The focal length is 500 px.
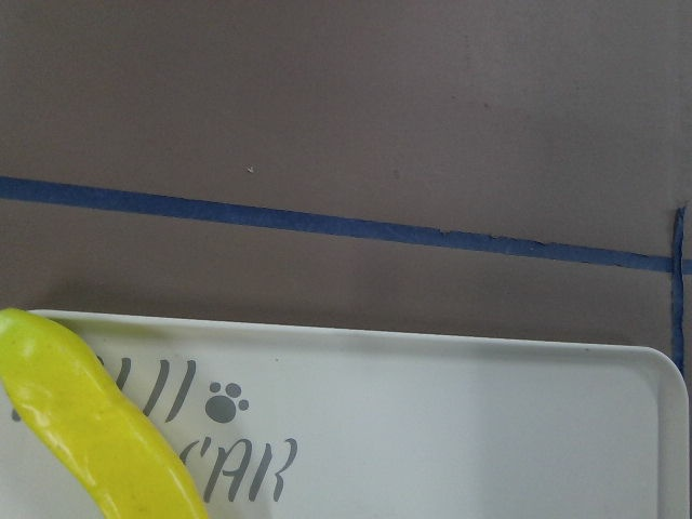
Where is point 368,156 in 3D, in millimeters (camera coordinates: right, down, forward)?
(12, -57, 270)

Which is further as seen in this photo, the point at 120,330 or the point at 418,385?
the point at 418,385

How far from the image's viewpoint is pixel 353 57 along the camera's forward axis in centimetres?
27.3

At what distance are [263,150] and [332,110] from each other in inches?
1.72

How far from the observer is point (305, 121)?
0.262 meters

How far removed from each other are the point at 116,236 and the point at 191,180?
4.4cm

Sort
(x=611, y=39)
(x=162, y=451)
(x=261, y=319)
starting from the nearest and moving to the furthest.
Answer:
(x=162, y=451) < (x=261, y=319) < (x=611, y=39)

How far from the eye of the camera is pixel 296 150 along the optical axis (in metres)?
0.260

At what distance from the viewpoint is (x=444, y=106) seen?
0.285m

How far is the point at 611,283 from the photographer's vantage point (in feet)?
1.000

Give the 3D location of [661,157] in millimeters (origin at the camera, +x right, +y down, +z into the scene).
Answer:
(204, -68, 324)

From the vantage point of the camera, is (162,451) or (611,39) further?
(611,39)

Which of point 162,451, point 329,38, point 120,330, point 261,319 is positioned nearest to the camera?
point 162,451

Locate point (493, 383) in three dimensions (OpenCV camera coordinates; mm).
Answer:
(80, 66, 275)

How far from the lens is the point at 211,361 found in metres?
0.237

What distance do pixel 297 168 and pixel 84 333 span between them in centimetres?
12.6

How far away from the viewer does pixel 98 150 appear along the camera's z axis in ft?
0.769

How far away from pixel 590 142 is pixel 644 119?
0.155 ft

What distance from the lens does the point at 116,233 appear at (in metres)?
0.233

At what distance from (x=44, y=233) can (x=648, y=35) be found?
1.237ft

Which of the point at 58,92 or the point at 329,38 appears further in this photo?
the point at 329,38

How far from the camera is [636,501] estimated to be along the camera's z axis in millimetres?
293

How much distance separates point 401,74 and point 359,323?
140mm
